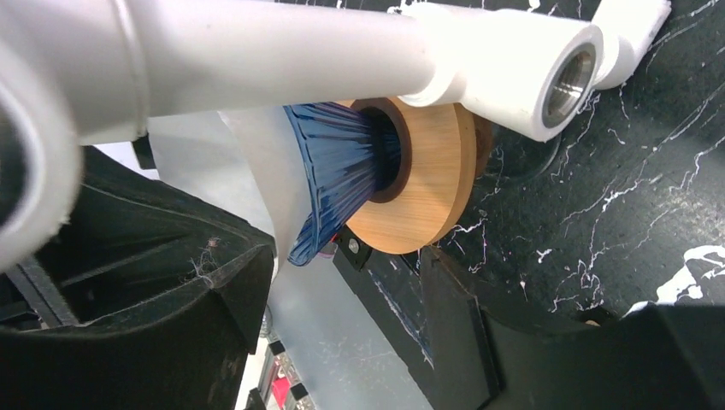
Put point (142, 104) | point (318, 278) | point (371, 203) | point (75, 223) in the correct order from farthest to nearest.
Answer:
point (318, 278), point (371, 203), point (75, 223), point (142, 104)

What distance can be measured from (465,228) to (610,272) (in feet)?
0.405

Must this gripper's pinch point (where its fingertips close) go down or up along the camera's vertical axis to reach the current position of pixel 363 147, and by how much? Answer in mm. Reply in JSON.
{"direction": "up", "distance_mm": 47}

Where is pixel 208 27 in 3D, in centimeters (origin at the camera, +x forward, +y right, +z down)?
(8.2, -3.5, -4.0)

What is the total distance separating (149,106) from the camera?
82 mm

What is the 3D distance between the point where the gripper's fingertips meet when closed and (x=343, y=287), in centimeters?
42.3

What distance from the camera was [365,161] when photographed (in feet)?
0.594

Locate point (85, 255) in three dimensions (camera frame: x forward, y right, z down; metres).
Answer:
(0.136, -0.103, 0.017)

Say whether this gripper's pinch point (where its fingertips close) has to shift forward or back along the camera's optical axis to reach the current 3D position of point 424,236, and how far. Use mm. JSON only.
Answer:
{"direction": "forward", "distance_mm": 39}

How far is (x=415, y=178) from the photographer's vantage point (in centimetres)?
18.4

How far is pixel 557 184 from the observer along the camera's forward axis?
0.891 ft

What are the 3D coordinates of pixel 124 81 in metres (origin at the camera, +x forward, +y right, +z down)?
(0.075, -0.049, -0.026)

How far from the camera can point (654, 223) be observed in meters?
0.229

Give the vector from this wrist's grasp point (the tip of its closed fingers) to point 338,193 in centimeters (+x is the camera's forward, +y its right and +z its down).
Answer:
(1.7, -0.3, -2.4)

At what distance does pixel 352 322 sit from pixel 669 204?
1.414 ft

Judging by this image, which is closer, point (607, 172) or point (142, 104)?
point (142, 104)

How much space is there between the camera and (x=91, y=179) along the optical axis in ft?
0.396

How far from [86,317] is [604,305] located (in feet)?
1.002

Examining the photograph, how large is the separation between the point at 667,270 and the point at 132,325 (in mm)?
283

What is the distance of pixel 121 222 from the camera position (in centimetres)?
13.6

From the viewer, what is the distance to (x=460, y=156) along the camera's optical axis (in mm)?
161

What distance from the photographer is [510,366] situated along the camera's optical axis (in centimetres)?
6.1

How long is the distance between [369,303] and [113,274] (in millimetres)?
392

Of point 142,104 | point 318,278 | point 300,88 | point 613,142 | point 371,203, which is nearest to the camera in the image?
point 142,104

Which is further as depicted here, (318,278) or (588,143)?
(318,278)

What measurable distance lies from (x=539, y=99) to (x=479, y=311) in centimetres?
7.0
